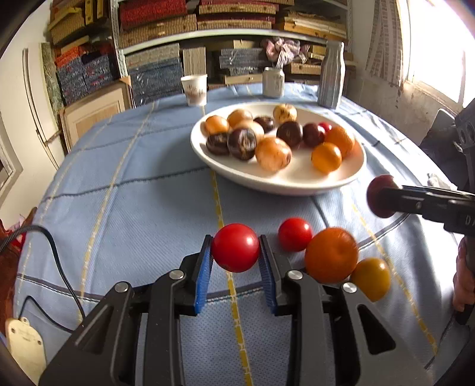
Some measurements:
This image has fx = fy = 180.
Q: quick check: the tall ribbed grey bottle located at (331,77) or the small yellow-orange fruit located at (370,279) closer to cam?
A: The small yellow-orange fruit, it seems.
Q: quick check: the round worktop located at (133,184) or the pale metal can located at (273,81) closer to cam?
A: The round worktop, it seems.
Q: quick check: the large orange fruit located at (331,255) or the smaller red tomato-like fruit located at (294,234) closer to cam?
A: The large orange fruit, it seems.
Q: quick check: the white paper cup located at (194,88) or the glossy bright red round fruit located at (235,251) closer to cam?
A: The glossy bright red round fruit, it seems.
